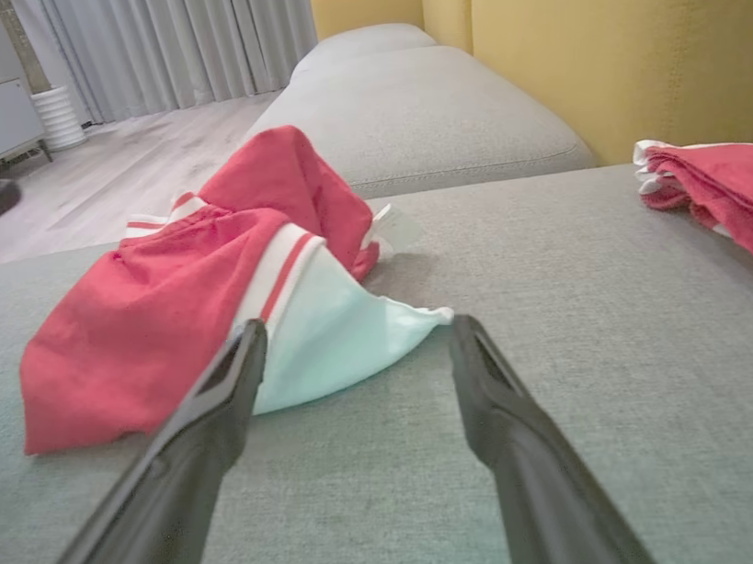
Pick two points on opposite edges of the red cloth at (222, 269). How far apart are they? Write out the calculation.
Physical size ≈ 18.6 cm
Endpoints: (24, 413), (344, 181)
Apparent size = sqrt((344 - 24)^2 + (413 - 181)^2) = 395 px
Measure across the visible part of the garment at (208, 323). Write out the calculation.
Physical size ≈ 19.9 cm
Endpoints: (25, 443), (372, 218)
Apparent size = sqrt((372 - 25)^2 + (443 - 218)^2) = 414 px
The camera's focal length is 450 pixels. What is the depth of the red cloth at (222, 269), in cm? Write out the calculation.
Distance = focal length * physical size / apparent size = 450 * 18.6 / 395 = 21.2 cm
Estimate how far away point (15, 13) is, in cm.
269.1
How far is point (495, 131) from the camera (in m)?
0.603
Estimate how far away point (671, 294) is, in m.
0.231
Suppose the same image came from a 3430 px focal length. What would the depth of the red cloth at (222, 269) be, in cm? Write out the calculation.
Distance = focal length * physical size / apparent size = 3430 * 18.6 / 395 = 161.5 cm
